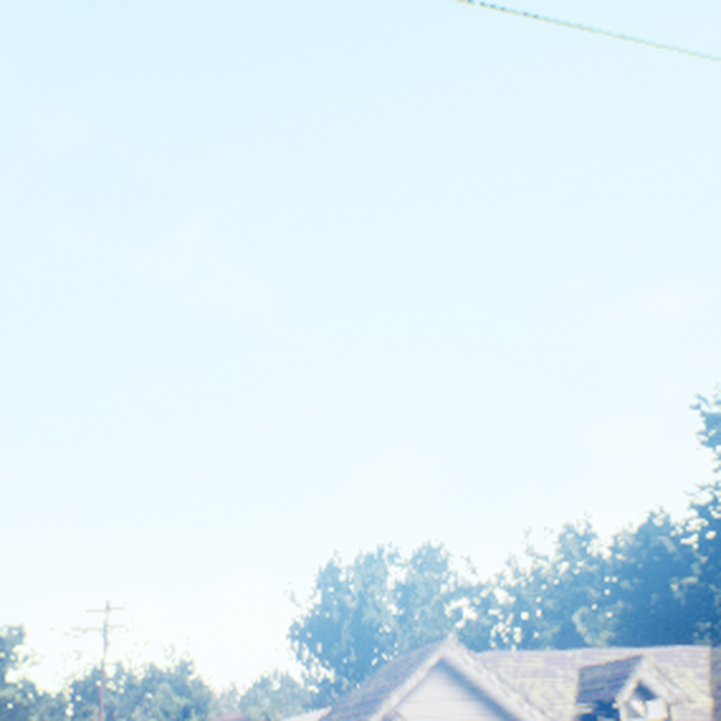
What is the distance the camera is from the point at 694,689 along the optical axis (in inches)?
1267

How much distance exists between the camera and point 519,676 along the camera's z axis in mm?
31282

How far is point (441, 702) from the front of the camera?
26231 mm

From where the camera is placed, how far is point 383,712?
82.4ft

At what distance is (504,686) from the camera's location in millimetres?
26671
